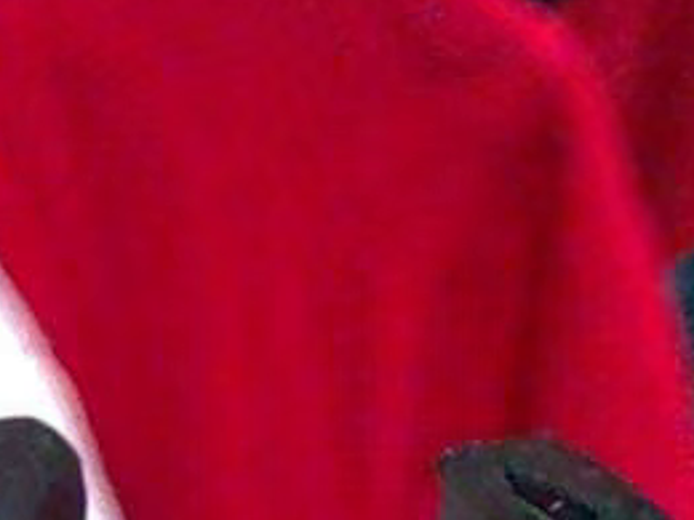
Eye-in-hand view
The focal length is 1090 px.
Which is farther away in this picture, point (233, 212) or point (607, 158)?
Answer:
point (233, 212)
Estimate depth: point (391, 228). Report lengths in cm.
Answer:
25.9cm
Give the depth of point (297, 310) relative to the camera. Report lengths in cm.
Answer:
28.0cm
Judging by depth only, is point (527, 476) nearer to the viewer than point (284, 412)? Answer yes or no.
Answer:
yes
